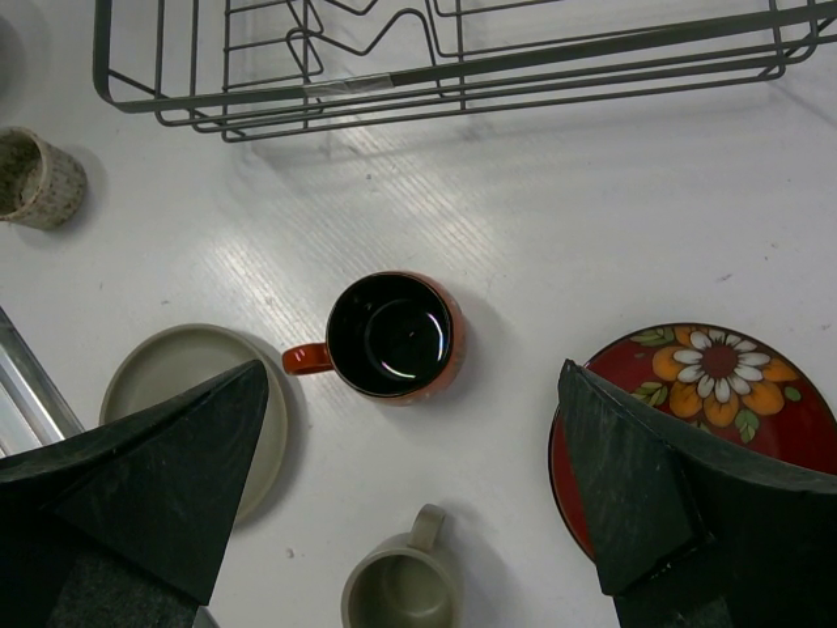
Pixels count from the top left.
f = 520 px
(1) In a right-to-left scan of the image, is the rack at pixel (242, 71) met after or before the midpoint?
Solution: after
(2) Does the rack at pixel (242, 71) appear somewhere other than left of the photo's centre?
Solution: no
